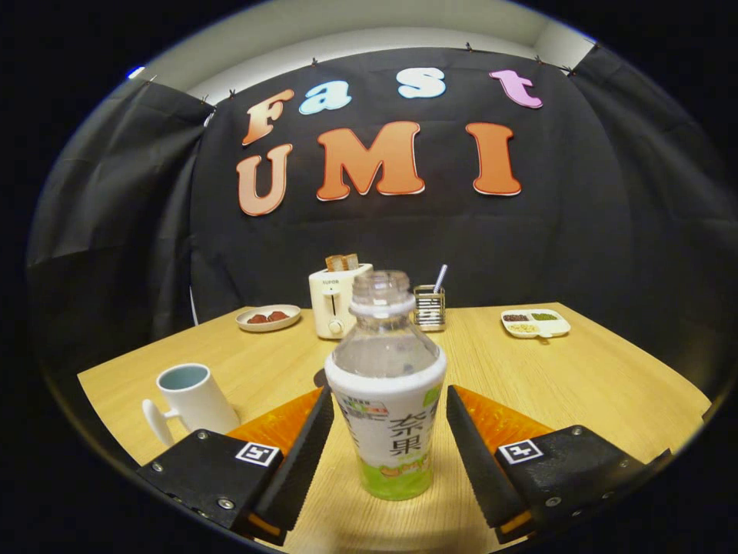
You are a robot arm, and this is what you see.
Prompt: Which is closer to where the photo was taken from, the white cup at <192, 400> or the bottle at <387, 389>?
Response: Looking at the white cup at <192, 400> and the bottle at <387, 389>, the camera sits closer to the bottle.

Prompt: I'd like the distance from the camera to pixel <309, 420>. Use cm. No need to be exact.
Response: The range from the camera to pixel <309, 420> is 10 cm.

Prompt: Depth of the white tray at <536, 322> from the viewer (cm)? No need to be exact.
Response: As far as I can tell, the white tray at <536, 322> is 44 cm from the camera.

